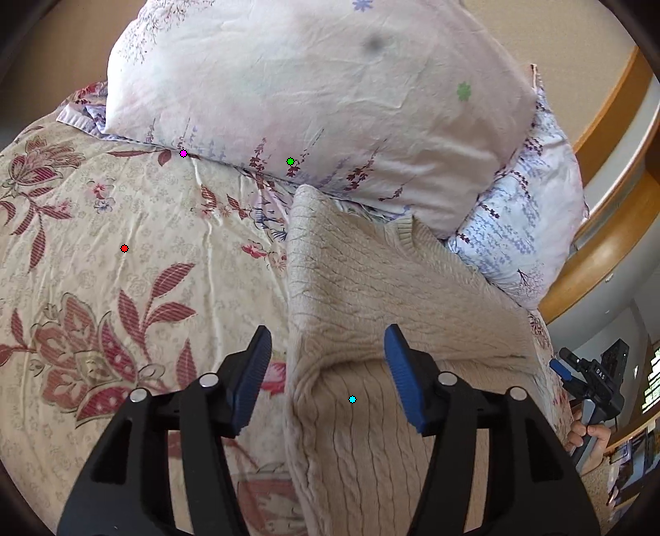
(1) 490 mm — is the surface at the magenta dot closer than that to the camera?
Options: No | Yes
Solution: Yes
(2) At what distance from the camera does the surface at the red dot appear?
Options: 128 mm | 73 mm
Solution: 128 mm
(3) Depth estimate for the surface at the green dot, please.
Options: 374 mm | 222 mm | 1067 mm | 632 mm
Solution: 222 mm
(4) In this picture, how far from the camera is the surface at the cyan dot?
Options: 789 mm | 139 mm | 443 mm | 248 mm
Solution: 139 mm
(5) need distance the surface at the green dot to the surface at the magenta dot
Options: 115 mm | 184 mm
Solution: 115 mm
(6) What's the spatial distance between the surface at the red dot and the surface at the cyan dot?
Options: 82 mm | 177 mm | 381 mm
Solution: 177 mm
